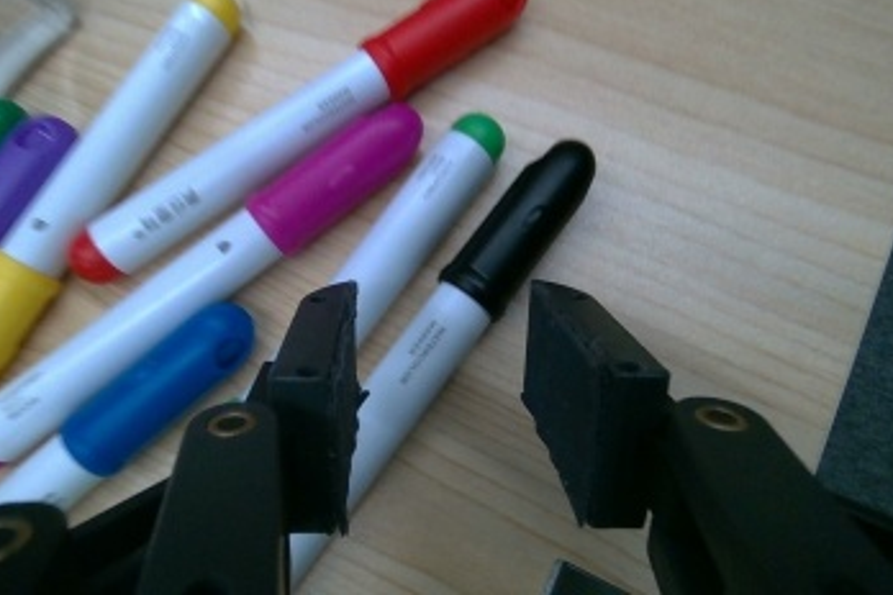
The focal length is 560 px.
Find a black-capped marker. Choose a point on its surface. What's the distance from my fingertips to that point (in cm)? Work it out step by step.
Where the fingertips would meet: at (440, 319), depth ≈ 11.2 cm
Black-capped marker: at (486, 273), depth ≈ 12.7 cm
Forward = object depth - fingertip depth = 12.7 - 11.2 = 1.5 cm
Right of the fingertips ≈ 1.2 cm
Down from the fingertips ≈ -1.0 cm
Straight-line distance = sqrt(forward^2 + right^2 + down^2) = sqrt(1.5^2 + 1.2^2 + (-1.0)^2) = 2.2 cm
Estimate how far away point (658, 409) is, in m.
0.069
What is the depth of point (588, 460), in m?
0.073
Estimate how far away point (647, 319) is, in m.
0.133
